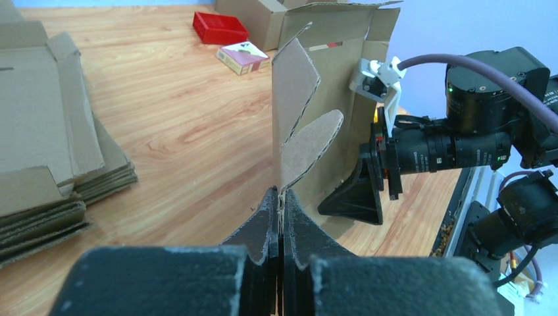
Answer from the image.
[request] between the spot at (x=498, y=222) and the spot at (x=494, y=197) which is further from camera
a: the spot at (x=494, y=197)
b: the spot at (x=498, y=222)
[reply] a: the spot at (x=494, y=197)
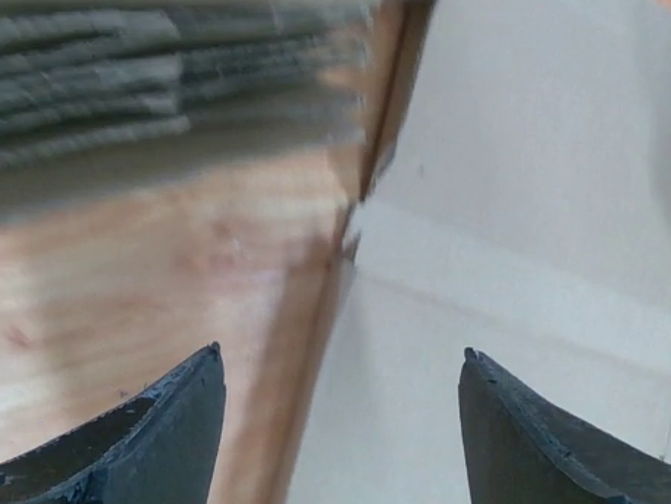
[request] between the spot at (x=27, y=152) and the spot at (x=430, y=325) which is further from camera
a: the spot at (x=430, y=325)
b: the spot at (x=27, y=152)
[reply] a: the spot at (x=430, y=325)
